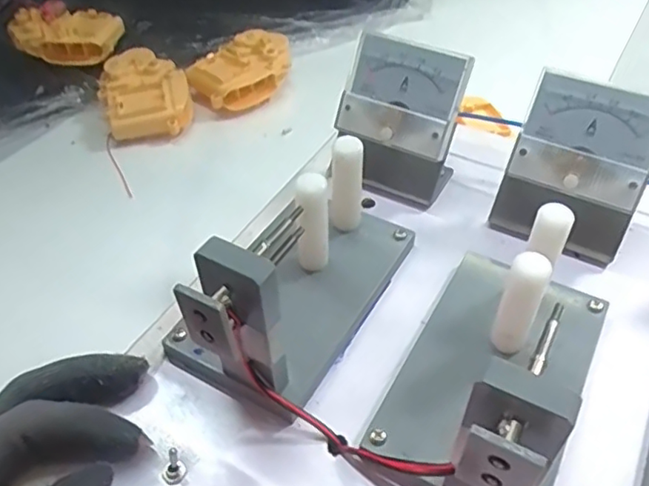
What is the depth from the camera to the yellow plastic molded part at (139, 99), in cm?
49.5
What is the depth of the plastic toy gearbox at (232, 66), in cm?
52.1
